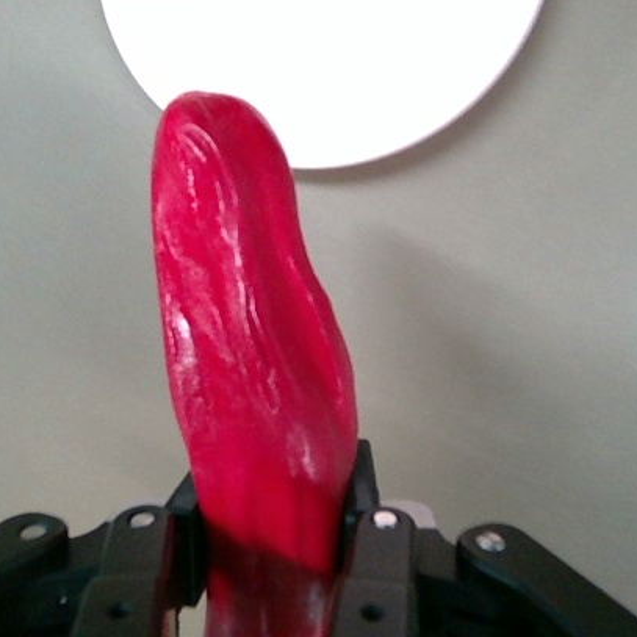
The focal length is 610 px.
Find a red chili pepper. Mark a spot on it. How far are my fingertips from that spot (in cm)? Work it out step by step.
Where the fingertips would meet: pixel (286, 497), depth ≈ 16.4 cm
Red chili pepper: pixel (259, 362), depth ≈ 11.2 cm
Ahead = object depth - fingertip depth = 11.2 - 16.4 = -5.2 cm
Right of the fingertips ≈ -0.2 cm
Down from the fingertips ≈ -4.5 cm
Distance = sqrt(ahead^2 + right^2 + down^2) = sqrt((-5.2)^2 + (-0.2)^2 + (-4.5)^2) = 6.9 cm
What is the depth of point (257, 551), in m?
0.116
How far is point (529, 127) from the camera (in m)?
0.268
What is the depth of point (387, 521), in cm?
11.7
